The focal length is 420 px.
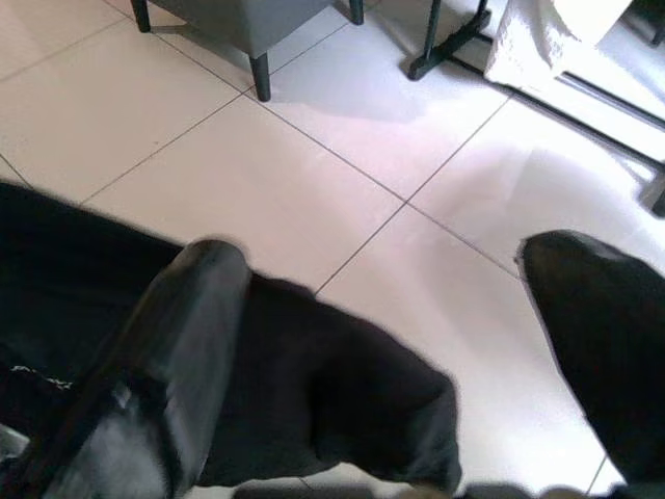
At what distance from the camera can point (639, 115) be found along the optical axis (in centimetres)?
93.3

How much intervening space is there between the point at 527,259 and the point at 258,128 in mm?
973

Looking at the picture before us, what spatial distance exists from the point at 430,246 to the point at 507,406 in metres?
0.324

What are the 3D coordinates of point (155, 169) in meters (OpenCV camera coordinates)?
(-0.419, -0.178, 0.945)

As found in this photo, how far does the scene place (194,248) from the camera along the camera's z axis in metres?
0.093

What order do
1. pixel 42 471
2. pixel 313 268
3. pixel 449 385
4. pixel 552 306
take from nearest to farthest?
pixel 42 471 < pixel 552 306 < pixel 449 385 < pixel 313 268

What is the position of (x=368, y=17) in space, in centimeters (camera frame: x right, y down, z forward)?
(9.8, -67.0, 118.0)

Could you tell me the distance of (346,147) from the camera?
37.50 inches

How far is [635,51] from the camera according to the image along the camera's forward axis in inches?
41.07

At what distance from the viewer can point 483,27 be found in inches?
42.87

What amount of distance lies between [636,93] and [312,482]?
1.165m

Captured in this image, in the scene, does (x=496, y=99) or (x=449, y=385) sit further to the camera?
(x=496, y=99)

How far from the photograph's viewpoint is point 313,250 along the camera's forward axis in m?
0.837

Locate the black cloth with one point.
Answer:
[333,395]

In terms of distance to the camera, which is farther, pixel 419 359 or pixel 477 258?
pixel 477 258

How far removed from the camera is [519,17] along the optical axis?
757mm

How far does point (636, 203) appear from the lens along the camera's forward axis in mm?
854
